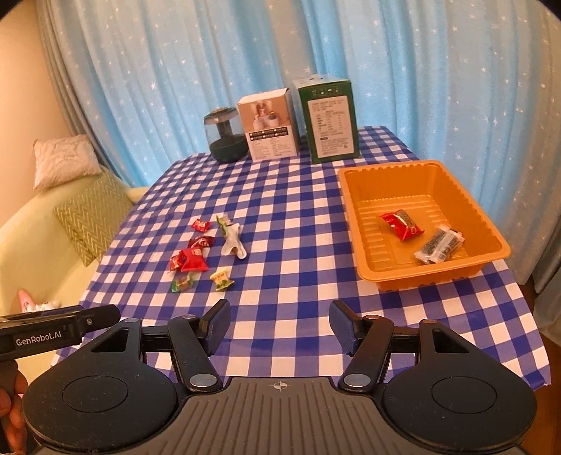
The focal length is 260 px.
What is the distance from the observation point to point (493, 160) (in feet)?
2.356

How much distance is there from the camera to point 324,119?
0.568 meters

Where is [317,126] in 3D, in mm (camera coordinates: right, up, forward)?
(90, 277, 582)

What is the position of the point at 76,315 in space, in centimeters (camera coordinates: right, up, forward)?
(-14.7, -5.3, 14.2)

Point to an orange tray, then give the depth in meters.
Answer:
(354,224), 0.350 meters

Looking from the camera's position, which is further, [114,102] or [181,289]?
[114,102]

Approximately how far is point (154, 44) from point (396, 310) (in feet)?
4.203

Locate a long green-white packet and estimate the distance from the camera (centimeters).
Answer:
(231, 238), 45.1 centimeters

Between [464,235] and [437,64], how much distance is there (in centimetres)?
66.2

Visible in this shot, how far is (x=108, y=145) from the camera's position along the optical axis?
1.264 metres

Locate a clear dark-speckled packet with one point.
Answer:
[438, 245]

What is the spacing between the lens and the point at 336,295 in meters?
0.347

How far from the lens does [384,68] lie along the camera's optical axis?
66.1 centimetres

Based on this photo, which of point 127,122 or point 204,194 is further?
point 127,122

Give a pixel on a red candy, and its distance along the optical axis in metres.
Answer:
(400, 224), 0.380 metres

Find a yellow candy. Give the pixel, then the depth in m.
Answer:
(222, 278), 0.402 m

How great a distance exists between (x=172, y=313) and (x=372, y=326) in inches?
14.44

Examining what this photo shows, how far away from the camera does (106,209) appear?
1.168 metres

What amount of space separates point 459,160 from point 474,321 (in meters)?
0.789

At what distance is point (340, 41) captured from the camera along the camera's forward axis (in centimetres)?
66.7

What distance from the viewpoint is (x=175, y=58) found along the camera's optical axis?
837 millimetres

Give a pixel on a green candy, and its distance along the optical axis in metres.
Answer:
(182, 282), 0.408 metres

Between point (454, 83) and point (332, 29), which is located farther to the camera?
point (332, 29)
